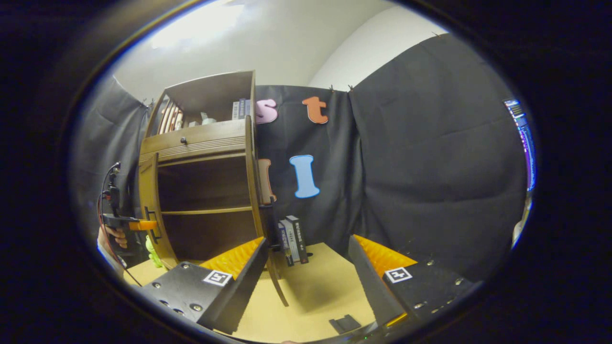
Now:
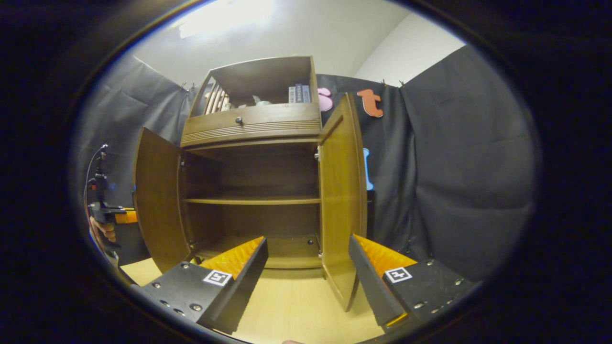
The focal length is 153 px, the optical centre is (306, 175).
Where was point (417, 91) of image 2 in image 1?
[364, 93]
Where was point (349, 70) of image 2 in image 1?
[303, 78]
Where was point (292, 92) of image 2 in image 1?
[236, 107]
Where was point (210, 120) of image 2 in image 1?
[161, 140]
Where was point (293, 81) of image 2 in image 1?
[238, 96]
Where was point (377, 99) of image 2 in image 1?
[322, 106]
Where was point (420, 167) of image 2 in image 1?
[367, 168]
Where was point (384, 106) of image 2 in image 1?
[330, 112]
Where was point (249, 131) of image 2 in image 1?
[194, 149]
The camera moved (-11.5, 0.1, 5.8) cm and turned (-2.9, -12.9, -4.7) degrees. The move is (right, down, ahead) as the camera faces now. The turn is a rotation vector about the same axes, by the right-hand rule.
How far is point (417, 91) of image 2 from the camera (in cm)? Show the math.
In image 1: (364, 93)
Lens distortion: too large to triangulate
Depth by eye ≈ 71.2 cm
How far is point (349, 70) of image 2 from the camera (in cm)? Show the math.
In image 1: (303, 78)
Lens distortion: too large to triangulate
Depth by eye ≈ 181.1 cm
